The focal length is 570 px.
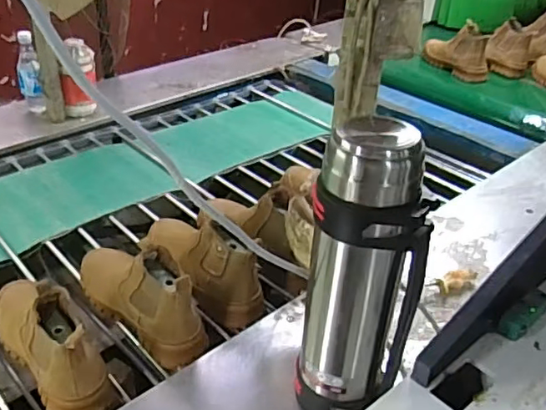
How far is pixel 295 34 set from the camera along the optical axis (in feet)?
7.032

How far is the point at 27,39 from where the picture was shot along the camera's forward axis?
142.5 centimetres

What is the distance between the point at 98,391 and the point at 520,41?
1744 millimetres

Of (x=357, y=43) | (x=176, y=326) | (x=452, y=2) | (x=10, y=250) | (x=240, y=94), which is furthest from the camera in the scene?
(x=452, y=2)

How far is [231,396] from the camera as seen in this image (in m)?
0.797

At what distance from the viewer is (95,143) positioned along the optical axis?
1.465m

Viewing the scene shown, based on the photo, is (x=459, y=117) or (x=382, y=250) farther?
(x=459, y=117)

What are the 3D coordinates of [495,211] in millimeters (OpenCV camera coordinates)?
(471, 14, 1232)

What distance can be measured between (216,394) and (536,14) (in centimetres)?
188.5

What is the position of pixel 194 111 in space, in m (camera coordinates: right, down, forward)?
(-0.239, -0.283, 1.716)

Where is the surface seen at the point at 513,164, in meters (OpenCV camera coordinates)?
(0.582, -0.099, 1.416)

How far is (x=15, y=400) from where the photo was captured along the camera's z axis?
117.2 cm

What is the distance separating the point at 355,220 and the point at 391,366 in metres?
0.224

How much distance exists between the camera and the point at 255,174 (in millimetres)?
1385

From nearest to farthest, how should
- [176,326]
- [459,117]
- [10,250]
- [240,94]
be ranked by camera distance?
1. [176,326]
2. [10,250]
3. [459,117]
4. [240,94]

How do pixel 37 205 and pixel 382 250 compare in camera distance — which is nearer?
pixel 382 250

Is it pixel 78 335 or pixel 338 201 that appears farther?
pixel 78 335

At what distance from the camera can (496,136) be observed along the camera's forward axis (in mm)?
1529

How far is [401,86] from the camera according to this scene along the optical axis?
6.461 ft

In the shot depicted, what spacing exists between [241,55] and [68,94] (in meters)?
0.662

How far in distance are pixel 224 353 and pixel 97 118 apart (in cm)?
88.3

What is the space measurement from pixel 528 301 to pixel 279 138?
2.970ft

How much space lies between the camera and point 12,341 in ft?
2.733
